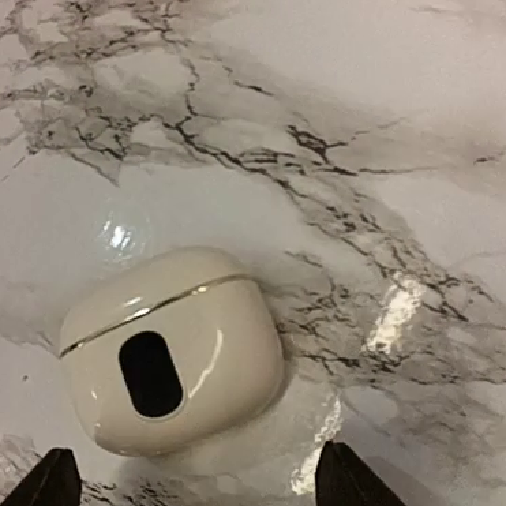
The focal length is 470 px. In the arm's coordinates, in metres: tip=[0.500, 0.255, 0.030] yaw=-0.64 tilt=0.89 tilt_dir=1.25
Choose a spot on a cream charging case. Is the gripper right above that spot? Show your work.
Cream charging case: pixel (171, 352)
Going straight down, the gripper lands at: (222, 464)
Gap right in the picture ≈ -0.003 m
Gap up in the picture ≈ 0.026 m
Picture right, in the arm's axes = (cos(yaw), sin(yaw)) = (cos(-0.64), sin(-0.64)) = (0.802, -0.597)
Picture up, in the arm's axes = (-sin(yaw), cos(yaw)) = (0.597, 0.802)
Move = gap right × picture right + gap up × picture up = -0.003 × (0.802, -0.597) + 0.026 × (0.597, 0.802) = (0.013, 0.023) m
Goal = tip + move = (0.500, 0.255) + (0.013, 0.023) = (0.513, 0.278) m
Distance to move = √(0.013² + 0.023²) = 0.026 m
Lined up (within 0.02 m)? 0.026 ≥ 0.02, so no
